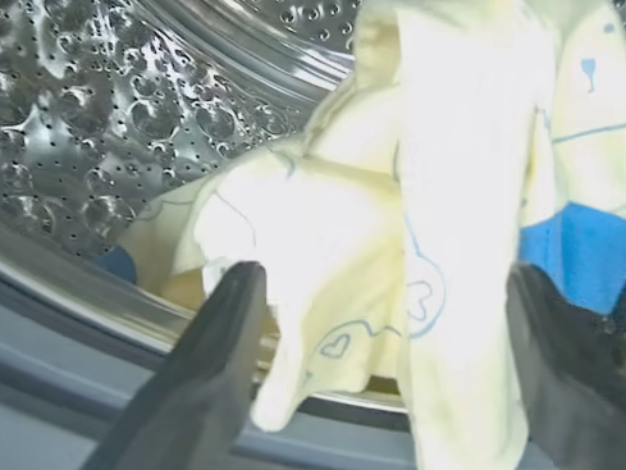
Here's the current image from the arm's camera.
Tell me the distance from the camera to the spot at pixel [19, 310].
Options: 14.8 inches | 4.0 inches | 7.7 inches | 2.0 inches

7.7 inches

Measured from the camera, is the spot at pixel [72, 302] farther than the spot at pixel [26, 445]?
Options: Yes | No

Yes

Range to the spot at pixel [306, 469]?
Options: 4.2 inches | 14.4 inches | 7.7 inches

7.7 inches

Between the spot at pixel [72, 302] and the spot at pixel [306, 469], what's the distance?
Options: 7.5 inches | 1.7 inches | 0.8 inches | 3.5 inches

3.5 inches

